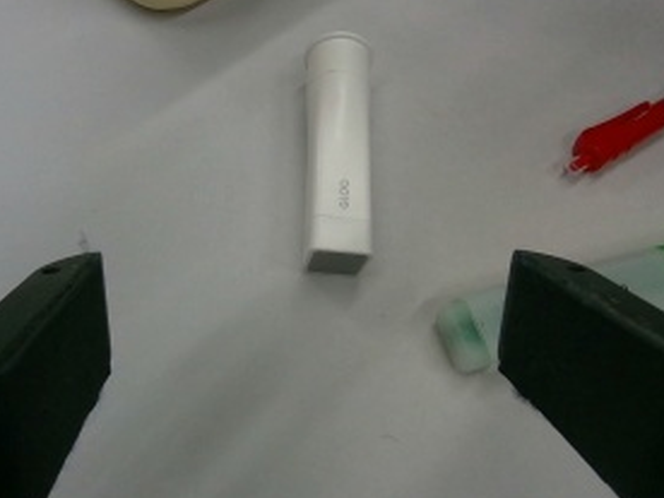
How far back from the lens is pixel (x=540, y=97)? Give it in mm. Digits only.
Answer: 236
How far back from the lens is pixel (x=633, y=99)? Give it in mm. Digits only.
Answer: 246
How far back from the lens is pixel (x=607, y=128)? Give it in mm. Digits only.
Answer: 220
How far back from the lens is pixel (x=323, y=487)? Give it in mm. Digits only.
Answer: 147
How far back from the lens is pixel (x=588, y=405)? Give it in mm. Digits only.
Answer: 86
How far back from the lens is pixel (x=37, y=138)? Give it in mm. Digits only.
Answer: 178
